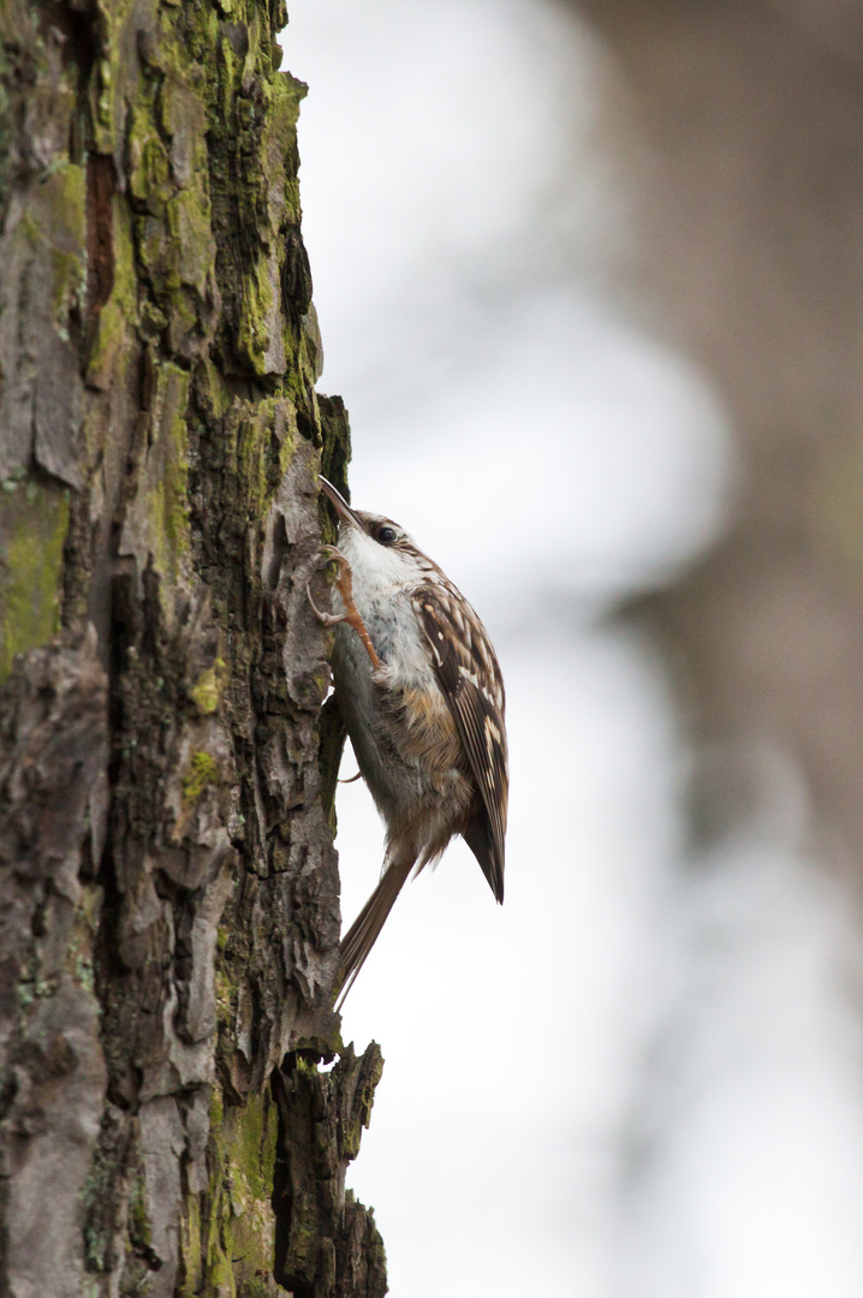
| the bird at [416, 710] z-depth | 38.6 centimetres |
| 3D distance between the spot at [243, 510] and the bird at [416, 710] | 11.5 centimetres |
| deeper object, the spot at [55, 781] vs the spot at [243, 510] | The spot at [243, 510] |
